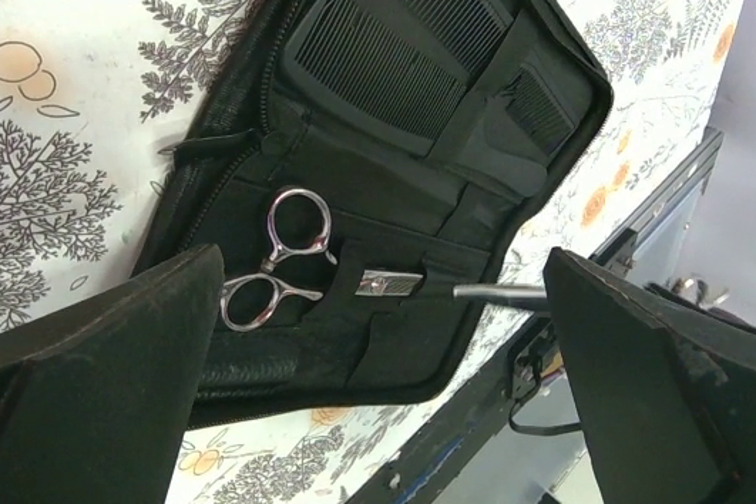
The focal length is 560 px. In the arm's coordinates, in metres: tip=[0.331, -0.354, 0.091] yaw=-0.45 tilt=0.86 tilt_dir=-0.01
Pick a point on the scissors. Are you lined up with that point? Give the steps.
Scissors: at (281, 251)
Going straight down, the gripper lands at: (262, 185)
Offset right in the image ≈ 0.003 m
Offset up in the image ≈ -0.029 m
Image right, in the arm's axes = (cos(yaw), sin(yaw)) = (cos(-0.45), sin(-0.45)) = (0.900, -0.435)
Image up, in the arm's axes = (-sin(yaw), cos(yaw)) = (0.435, 0.900)
Move = offset right * image right + offset up * image up = 0.003 * (0.900, -0.435) + (-0.029) * (0.435, 0.900) = (-0.010, -0.027) m
New position = tip + move = (0.331, -0.354) + (-0.010, -0.027) = (0.321, -0.381) m
Distance to move = sqrt((-0.010)^2 + (-0.027)^2) = 0.029 m
Lined up (within 0.02 m)? 0.029 >= 0.02, so no
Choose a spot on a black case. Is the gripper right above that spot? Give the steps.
Black case: at (410, 80)
Going straight down, the gripper lands at: (262, 185)
Offset right in the image ≈ 0.059 m
Offset up in the image ≈ 0.022 m
Image right, in the arm's axes = (cos(yaw), sin(yaw)) = (cos(-0.45), sin(-0.45)) = (0.900, -0.435)
Image up, in the arm's axes = (-sin(yaw), cos(yaw)) = (0.435, 0.900)
Move = offset right * image right + offset up * image up = 0.059 * (0.900, -0.435) + 0.022 * (0.435, 0.900) = (0.063, -0.006) m
New position = tip + move = (0.331, -0.354) + (0.063, -0.006) = (0.394, -0.360) m
Distance to move = sqrt(0.063^2 + (-0.006)^2) = 0.063 m
Lined up (within 0.02 m)? 0.063 >= 0.02, so no
